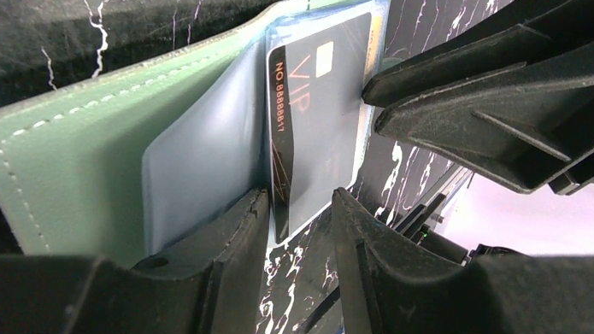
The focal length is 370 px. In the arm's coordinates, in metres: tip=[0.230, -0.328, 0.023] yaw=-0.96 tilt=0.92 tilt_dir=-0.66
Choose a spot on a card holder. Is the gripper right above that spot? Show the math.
Card holder: pixel (57, 145)
Where the gripper would land: (297, 193)
Gap right in the image ≈ -0.067 m
Gap up in the image ≈ 0.059 m
Image right, in the arm's axes = (cos(yaw), sin(yaw)) = (cos(-0.96), sin(-0.96)) = (0.574, -0.819)
Image up, in the arm's axes = (-sin(yaw), cos(yaw)) = (0.819, 0.574)
Move = gap right × image right + gap up × image up = -0.067 × (0.574, -0.819) + 0.059 × (0.819, 0.574) = (0.010, 0.089) m
Goal = tip + move = (0.230, -0.328) + (0.010, 0.089) = (0.240, -0.239) m
Distance to move = √(0.010² + 0.089²) = 0.090 m
Lined up (within 0.02 m)? 0.090 ≥ 0.02, so no
